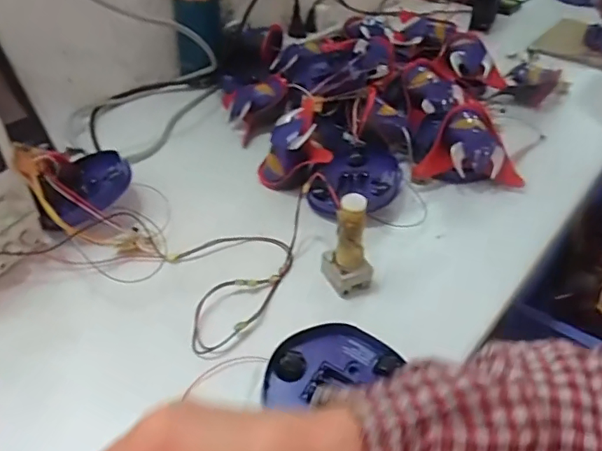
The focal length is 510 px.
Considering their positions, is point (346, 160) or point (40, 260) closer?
point (40, 260)

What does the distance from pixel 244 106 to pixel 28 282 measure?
33.5 centimetres

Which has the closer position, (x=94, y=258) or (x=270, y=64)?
(x=94, y=258)

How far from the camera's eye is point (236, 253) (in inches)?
20.39

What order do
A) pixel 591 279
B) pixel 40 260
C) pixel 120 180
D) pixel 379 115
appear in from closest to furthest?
pixel 40 260, pixel 120 180, pixel 379 115, pixel 591 279

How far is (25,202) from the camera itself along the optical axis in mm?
470

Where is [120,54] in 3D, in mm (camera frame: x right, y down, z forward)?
(-250, -238, 714)

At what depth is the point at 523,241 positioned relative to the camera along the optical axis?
0.603 metres

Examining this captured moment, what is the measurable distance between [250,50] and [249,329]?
49.0cm

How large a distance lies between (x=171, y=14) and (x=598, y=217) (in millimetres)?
717

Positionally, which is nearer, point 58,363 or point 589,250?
point 58,363

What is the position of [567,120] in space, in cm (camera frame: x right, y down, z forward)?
(38.9, -15.4, 75.1)

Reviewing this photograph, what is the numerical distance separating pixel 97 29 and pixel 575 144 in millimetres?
665

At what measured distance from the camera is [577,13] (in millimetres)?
1227

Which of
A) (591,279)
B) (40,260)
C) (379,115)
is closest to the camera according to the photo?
(40,260)

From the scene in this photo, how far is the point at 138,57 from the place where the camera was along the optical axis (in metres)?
0.737

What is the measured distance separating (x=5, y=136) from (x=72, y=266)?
13.3 centimetres

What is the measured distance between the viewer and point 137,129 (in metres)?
0.689

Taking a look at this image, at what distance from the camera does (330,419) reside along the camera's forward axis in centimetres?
25.2

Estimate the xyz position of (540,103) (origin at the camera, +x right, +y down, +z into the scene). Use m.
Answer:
(0.361, -0.184, 0.775)

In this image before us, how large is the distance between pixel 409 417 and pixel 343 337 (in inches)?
6.31

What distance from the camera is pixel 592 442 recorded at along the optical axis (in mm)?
264

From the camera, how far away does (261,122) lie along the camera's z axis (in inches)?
26.36
